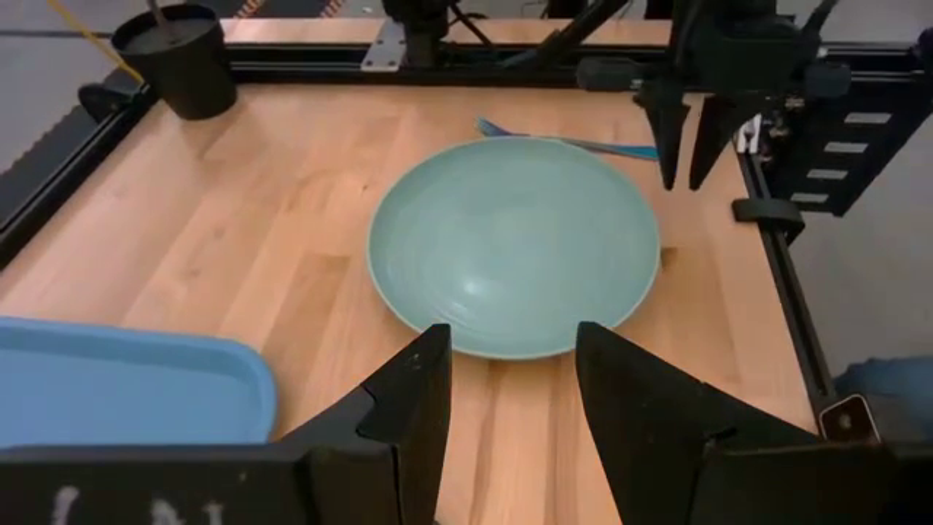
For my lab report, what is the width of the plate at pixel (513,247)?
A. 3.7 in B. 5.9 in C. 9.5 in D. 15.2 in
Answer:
C
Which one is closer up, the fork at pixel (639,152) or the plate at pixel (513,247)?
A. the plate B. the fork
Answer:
A
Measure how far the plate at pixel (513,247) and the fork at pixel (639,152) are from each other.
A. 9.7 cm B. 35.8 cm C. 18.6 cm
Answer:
C
